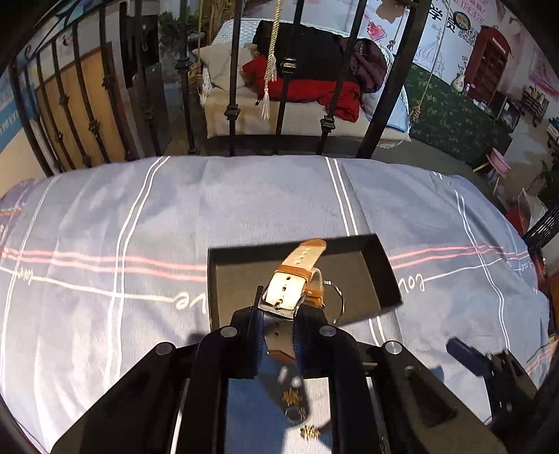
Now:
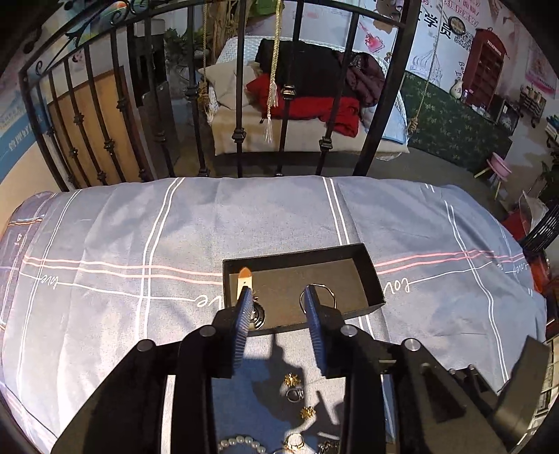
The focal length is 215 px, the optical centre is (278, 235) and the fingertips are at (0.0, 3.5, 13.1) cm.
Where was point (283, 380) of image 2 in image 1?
[281, 397]
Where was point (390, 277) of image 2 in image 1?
[403, 272]
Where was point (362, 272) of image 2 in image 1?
[372, 267]
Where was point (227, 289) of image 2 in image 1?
[213, 286]
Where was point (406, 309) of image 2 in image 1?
[421, 310]
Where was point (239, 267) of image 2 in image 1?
[227, 259]
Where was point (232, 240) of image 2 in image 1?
[221, 226]
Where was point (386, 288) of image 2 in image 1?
[400, 285]
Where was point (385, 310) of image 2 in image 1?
[398, 311]
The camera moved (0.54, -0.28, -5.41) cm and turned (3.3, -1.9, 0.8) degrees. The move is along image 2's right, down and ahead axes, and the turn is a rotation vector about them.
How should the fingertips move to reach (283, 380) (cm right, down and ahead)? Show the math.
Match in image 1: (281, 397)
Lens distortion: too large to triangulate
Estimated depth ≈ 21.6 cm
Right of the camera ≈ 0.6 cm
Down from the camera ≈ 17.4 cm
From the fingertips = (right, down, depth) − fingertips = (0.6, 17.4, 21.6) − (0.0, 3.5, 13.1) = (0.6, 13.9, 8.5) cm
Would the fingertips close on that exact spot? no
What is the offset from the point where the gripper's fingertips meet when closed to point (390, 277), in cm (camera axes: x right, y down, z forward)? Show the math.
Match in image 1: (403, 272)
Lens distortion: too large to triangulate
Estimated depth ≈ 30.3 cm
Right of the camera ≈ 17.7 cm
Down from the camera ≈ 6.6 cm
From the fingertips = (right, down, depth) − fingertips = (17.7, 6.6, 30.3) − (0.0, 3.5, 13.1) = (17.7, 3.1, 17.2) cm
Would the fingertips close on that exact spot? no
